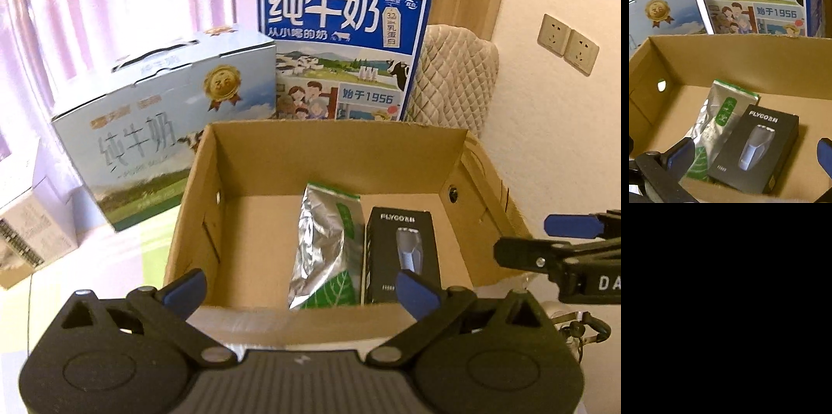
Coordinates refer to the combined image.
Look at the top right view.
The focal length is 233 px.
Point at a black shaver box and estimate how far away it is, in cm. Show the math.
Position in the image: (757, 147)
Opposite edges: (729, 135), (785, 161)
Size in the image = √((785 - 729)² + (161 - 135)²) = 62 px
Actual size ≈ 8.2 cm
Depth = focal length · actual size / size in the image = 233 · 8.2 / 62 = 30.8 cm
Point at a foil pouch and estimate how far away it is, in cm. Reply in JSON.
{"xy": [720, 119], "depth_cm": 33.7}
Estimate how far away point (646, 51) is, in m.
0.369
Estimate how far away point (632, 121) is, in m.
0.350
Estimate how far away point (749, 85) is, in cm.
40.5
